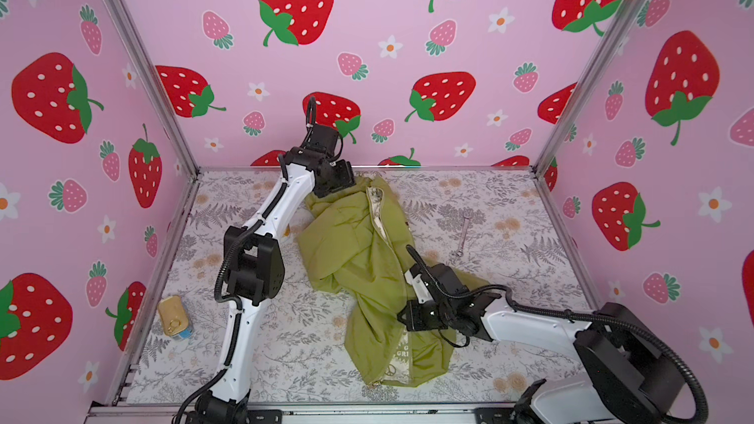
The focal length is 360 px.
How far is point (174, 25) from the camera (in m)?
0.900
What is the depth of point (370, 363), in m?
0.822
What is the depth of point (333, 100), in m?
1.083
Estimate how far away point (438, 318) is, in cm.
76.8
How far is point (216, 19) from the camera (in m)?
0.894
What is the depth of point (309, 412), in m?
0.789
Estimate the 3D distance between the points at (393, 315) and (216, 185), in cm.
70.9
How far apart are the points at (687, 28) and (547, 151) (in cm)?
51.4
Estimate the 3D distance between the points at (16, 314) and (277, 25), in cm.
79.4
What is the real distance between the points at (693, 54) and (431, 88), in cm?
55.1
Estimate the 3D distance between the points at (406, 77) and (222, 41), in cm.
49.7
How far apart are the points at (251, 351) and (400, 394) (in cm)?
35.9
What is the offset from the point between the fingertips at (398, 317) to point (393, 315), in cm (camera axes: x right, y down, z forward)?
-1.2, -0.5, -0.1
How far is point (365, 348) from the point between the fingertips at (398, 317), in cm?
11.3
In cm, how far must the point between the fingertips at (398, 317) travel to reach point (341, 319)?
14.3
